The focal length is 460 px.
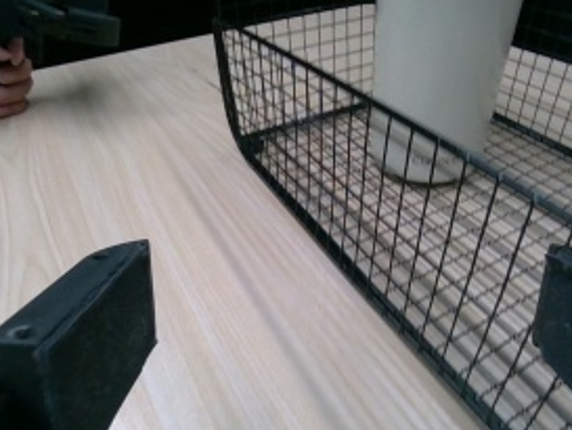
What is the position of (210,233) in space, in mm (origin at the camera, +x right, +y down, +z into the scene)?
(-47, 12, 284)

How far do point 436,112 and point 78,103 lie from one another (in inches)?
13.89

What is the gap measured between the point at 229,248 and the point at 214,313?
0.050 meters

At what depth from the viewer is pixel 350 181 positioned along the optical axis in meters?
0.321

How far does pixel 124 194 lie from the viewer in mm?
325

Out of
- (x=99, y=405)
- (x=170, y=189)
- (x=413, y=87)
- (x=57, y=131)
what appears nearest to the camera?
(x=99, y=405)

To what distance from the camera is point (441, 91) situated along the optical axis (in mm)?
262

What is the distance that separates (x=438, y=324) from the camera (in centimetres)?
21.8

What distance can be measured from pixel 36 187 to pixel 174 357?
200 mm

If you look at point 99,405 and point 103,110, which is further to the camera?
point 103,110

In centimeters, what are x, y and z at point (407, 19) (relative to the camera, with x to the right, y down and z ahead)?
(6.6, -10.5, 24.7)

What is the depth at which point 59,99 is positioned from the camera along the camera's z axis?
47.0 centimetres

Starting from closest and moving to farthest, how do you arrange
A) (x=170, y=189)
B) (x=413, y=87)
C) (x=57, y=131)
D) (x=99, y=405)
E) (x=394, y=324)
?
1. (x=99, y=405)
2. (x=394, y=324)
3. (x=413, y=87)
4. (x=170, y=189)
5. (x=57, y=131)

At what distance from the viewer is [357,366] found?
204 mm

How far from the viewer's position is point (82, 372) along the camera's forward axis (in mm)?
68

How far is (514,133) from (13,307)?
37.2cm

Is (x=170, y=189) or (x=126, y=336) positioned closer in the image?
(x=126, y=336)

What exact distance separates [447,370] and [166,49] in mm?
526

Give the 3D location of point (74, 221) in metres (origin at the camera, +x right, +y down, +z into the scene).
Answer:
(-0.139, 0.004, 0.303)

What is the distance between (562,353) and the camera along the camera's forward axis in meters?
0.085

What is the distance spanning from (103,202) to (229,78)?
126 mm

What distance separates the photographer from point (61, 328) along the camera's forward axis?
63mm

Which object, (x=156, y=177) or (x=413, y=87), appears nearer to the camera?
(x=413, y=87)
